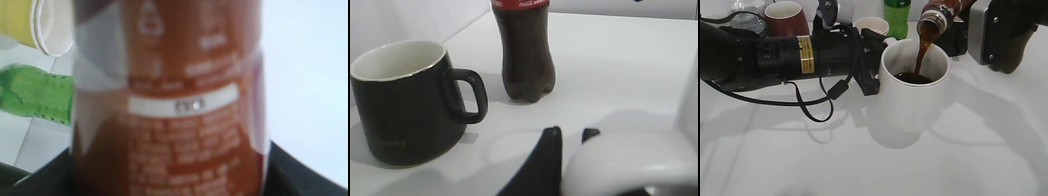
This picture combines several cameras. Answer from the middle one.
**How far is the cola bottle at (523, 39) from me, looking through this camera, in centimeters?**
roughly 35.3 cm

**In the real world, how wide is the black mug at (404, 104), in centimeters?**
roughly 10.5 cm

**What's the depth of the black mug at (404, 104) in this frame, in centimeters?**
roughly 28.2 cm

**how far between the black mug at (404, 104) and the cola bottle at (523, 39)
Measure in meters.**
roughly 0.128 m

